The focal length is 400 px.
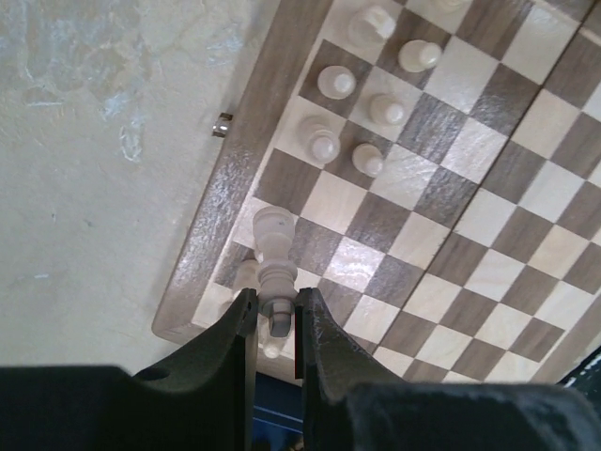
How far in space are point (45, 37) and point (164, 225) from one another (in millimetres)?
123

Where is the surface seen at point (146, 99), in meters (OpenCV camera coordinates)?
(-0.089, -0.073, 0.235)

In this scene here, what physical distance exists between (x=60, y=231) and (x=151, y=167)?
76mm

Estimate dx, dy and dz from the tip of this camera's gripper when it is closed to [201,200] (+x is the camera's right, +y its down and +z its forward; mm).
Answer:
(-52, -41, 86)

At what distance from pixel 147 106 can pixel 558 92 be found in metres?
0.23

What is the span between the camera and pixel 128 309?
284 mm

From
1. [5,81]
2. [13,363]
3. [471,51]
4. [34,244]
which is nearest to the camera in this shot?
[471,51]

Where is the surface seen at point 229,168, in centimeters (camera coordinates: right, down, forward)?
(-4.0, -3.2, 22.7)

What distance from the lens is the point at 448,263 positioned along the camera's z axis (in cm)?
25.3

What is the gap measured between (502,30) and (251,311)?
0.20 metres

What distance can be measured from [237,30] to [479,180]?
162mm

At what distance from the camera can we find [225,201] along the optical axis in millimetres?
233

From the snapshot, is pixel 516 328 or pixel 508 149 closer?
pixel 508 149

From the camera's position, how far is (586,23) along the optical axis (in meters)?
0.21

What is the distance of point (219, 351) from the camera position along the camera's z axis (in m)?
0.09

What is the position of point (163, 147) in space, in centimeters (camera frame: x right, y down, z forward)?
(-8.3, -4.7, 24.5)

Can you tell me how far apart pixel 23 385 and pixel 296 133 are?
0.655 ft

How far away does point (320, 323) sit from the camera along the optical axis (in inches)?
4.13

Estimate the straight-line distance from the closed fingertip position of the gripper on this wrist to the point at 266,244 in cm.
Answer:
2.4

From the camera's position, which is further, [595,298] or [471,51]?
[595,298]

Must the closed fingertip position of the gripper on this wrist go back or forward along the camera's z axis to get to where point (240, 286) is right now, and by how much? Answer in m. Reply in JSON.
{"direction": "forward", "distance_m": 0.104}

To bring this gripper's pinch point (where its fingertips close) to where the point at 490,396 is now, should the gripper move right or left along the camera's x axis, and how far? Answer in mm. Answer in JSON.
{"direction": "right", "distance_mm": 21}

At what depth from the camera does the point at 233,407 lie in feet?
0.23

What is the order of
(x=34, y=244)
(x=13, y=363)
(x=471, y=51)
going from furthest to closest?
(x=13, y=363) → (x=34, y=244) → (x=471, y=51)

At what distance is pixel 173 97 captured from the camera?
0.24 metres

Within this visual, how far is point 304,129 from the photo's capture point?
220 millimetres
